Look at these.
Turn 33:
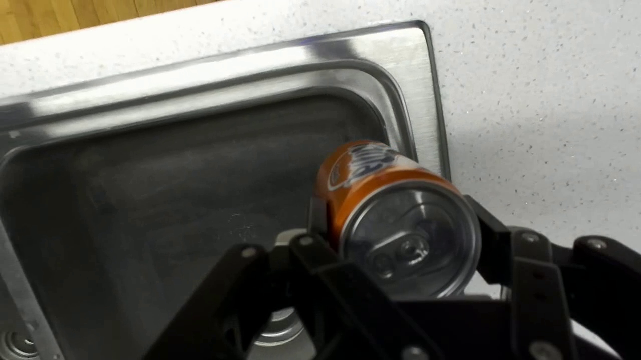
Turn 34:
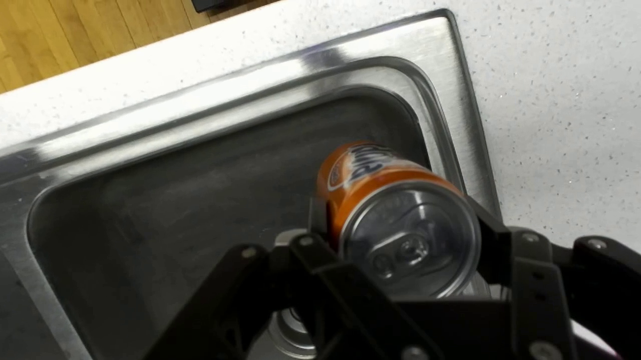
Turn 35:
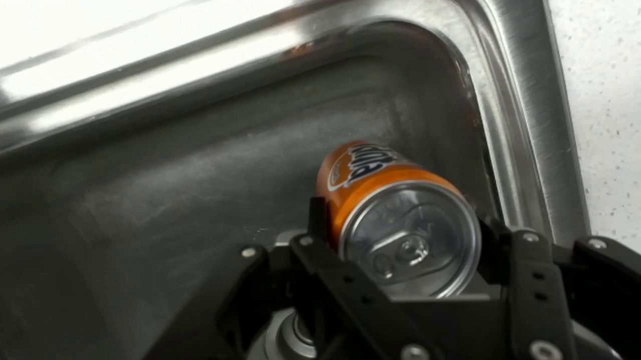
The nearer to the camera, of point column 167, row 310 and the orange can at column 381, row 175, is the orange can at column 381, row 175.
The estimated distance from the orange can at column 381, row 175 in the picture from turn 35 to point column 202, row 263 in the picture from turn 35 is 266 mm.
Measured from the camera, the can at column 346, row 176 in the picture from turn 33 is 167 mm away.
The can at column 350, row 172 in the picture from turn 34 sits 167 mm from the camera.
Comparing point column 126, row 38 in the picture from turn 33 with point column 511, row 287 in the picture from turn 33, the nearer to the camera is point column 511, row 287 in the picture from turn 33.
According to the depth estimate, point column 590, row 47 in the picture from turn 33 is 310 mm from the camera.
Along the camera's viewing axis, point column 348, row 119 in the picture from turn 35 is 325 mm out.
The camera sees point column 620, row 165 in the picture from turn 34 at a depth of 332 mm.
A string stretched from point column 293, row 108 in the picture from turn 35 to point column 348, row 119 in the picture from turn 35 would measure 50 mm.
